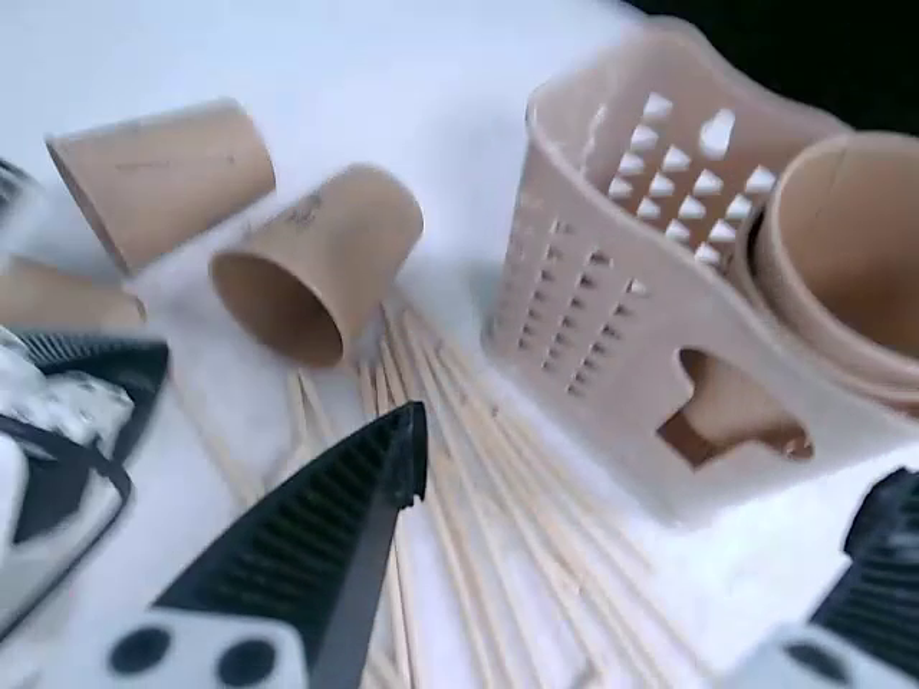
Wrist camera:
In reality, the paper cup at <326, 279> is 0.06 m wide.
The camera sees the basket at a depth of 0.20 m.
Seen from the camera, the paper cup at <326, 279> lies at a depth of 0.27 m.
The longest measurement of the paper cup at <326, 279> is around 0.10 m.
